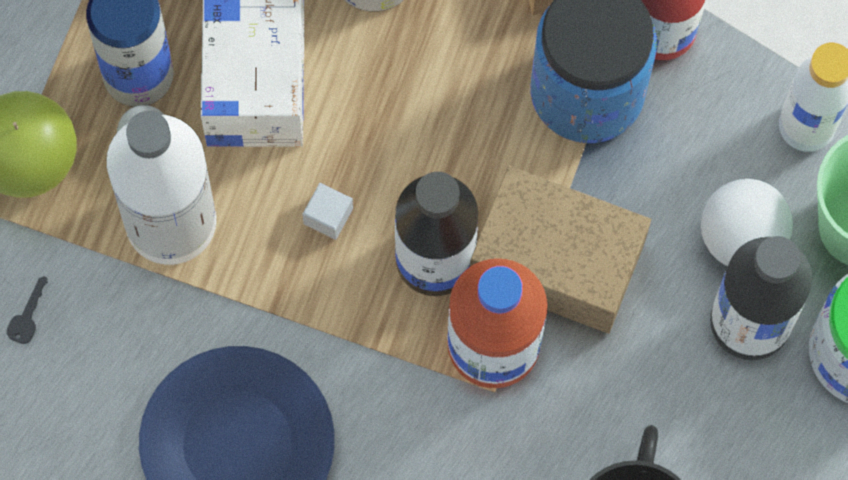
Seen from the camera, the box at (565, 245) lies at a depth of 7.0ft.
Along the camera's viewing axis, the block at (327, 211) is 7.2ft out.
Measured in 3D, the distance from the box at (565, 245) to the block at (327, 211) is 0.6ft.
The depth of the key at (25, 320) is 7.2ft.
